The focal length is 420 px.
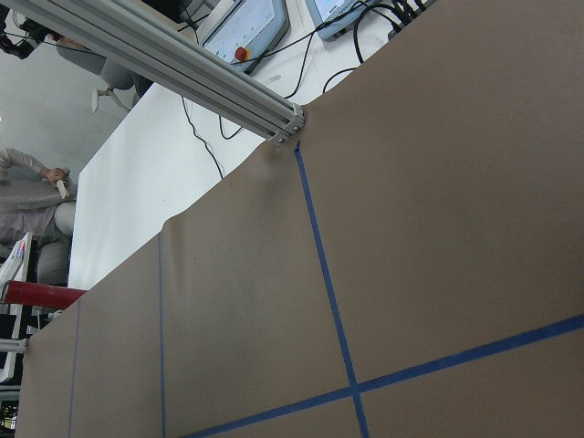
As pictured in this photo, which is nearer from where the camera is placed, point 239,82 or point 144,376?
point 239,82

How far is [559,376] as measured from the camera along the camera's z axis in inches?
13.30

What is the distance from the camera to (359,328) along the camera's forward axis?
0.48 m

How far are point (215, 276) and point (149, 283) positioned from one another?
23.1 cm

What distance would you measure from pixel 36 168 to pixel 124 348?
206.9 cm

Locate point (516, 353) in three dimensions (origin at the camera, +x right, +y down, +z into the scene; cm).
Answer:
(19.3, 11.8, 36.4)

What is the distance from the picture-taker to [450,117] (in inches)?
18.39

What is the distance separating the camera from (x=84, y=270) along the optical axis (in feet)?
4.61

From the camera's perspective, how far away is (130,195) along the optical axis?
129.6 cm

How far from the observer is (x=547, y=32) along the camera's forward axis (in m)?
0.41

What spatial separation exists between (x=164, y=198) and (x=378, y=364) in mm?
833

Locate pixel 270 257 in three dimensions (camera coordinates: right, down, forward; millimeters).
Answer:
(-33, 59, 618)

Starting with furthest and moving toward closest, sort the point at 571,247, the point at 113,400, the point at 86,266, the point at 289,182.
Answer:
1. the point at 86,266
2. the point at 113,400
3. the point at 289,182
4. the point at 571,247

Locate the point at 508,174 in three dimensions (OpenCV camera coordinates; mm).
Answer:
(208, -41, 407)

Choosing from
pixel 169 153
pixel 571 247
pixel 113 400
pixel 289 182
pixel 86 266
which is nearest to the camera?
pixel 571 247

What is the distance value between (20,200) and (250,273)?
2.19 meters

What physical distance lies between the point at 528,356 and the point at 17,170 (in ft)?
9.30

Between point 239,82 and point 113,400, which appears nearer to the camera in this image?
point 239,82

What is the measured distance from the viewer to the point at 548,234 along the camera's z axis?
369 mm

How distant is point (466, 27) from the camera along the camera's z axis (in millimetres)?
480

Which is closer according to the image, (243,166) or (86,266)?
(243,166)

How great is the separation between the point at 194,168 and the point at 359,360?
0.72m

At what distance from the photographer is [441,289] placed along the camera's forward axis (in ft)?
1.40
